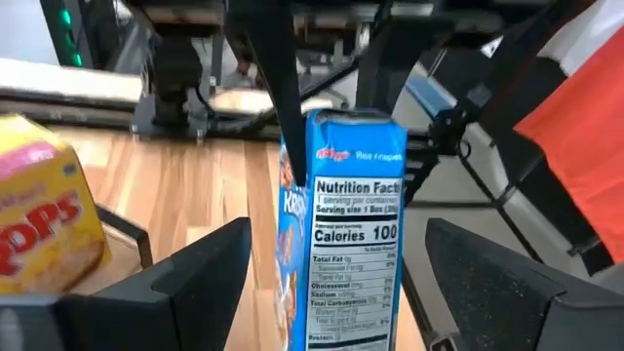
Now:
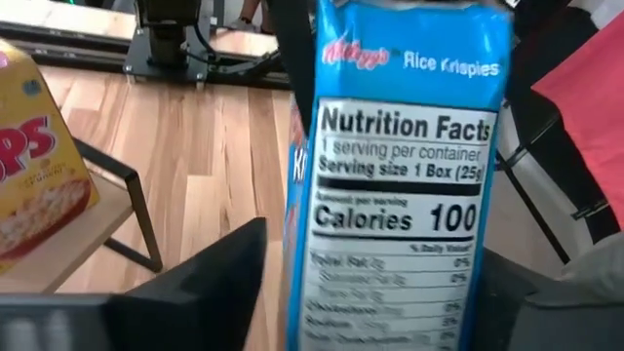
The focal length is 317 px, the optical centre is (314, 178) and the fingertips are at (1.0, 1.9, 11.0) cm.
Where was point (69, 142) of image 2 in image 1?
[92, 209]
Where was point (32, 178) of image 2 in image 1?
[59, 243]
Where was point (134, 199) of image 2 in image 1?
[143, 257]
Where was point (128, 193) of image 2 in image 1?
[138, 252]
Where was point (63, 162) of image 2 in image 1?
[85, 227]
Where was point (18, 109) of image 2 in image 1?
[56, 187]
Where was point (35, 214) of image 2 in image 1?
[56, 275]
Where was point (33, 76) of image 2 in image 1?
[72, 161]
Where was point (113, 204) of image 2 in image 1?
[123, 261]
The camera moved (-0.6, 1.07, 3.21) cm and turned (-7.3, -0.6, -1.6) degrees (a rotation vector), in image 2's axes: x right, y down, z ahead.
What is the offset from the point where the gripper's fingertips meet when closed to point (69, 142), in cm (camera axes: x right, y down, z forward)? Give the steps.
Match in image 1: (92, 209)
Lens distortion: small
Corrected for the turn = (92, 209) rotated by (7.3, 0.6, 1.6) degrees = (97, 162)
Disparity in x = 97 - 69 = 28 px
Pixels from centre = 97 - 314 = -217 px
Depth = (focal length * move right - pixels from centre * move ahead) / disparity = (317 * (-0.6) - (-217) * 3.21) / 28 = (-190.2 - (-696.57)) / 28 = 506.37 / 28 = 18.1 cm
Right of the camera ~ -14.2 cm
Down from the camera ~ -2.0 cm
From the fingertips = (right, down, depth) - fingertips = (-14.2, -2.0, 18.1) - (1.0, 1.9, 11.0) = (-15.2, -3.9, 7.1) cm
Between the fingers? no
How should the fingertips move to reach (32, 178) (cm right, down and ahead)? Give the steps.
Match in image 1: (59, 243)
Lens distortion: small
Corrected for the turn = (59, 243) rotated by (7.3, 0.6, 1.6) degrees = (67, 195)
Disparity in x = 67 - 32 = 35 px
Pixels from centre = 67 - 314 = -247 px
Depth = (focal length * move right - pixels from centre * move ahead) / disparity = (317 * (-0.6) - (-247) * 3.21) / 35 = (-190.2 - (-792.87)) / 35 = 602.67 / 35 = 17.2 cm
Right of the camera ~ -15.5 cm
Down from the camera ~ 0.0 cm
From the fingertips = (right, down, depth) - fingertips = (-15.5, 0.0, 17.2) - (1.0, 1.9, 11.0) = (-16.5, -1.9, 6.2) cm
Between the fingers? no
